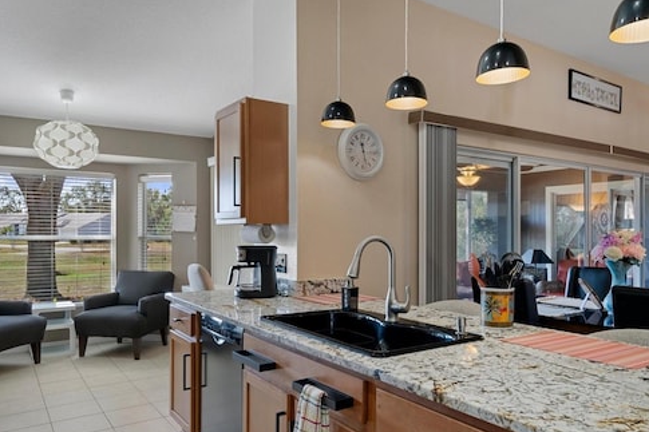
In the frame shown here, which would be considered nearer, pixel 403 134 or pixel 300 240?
pixel 300 240

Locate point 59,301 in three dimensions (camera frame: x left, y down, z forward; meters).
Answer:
(3.40, 1.10, 6.18)

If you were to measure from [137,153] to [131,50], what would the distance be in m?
2.59

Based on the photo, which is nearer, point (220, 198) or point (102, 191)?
point (220, 198)

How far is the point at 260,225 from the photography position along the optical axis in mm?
3033

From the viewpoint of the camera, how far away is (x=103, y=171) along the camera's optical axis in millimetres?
6516

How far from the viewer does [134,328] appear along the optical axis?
16.6 feet

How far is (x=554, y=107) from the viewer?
436 centimetres

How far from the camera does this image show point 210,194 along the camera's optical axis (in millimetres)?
6747

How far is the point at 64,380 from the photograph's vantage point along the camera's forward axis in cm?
431

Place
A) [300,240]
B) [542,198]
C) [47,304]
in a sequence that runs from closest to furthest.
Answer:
[300,240], [542,198], [47,304]

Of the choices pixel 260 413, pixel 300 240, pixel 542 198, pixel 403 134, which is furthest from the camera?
pixel 542 198

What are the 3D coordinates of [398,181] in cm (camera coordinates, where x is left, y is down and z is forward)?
(-50, -23, 335)

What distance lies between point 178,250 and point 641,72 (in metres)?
5.74

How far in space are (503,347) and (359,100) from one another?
6.45 ft

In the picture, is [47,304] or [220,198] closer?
[220,198]

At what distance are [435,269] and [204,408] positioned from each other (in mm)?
1755

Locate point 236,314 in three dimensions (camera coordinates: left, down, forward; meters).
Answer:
(0.42, 0.47, 2.31)

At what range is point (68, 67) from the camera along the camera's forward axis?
408cm

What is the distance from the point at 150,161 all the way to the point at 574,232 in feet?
16.8

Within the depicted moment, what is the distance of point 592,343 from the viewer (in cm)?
176

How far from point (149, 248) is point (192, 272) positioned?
1.99 meters

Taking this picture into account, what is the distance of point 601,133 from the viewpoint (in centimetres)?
483
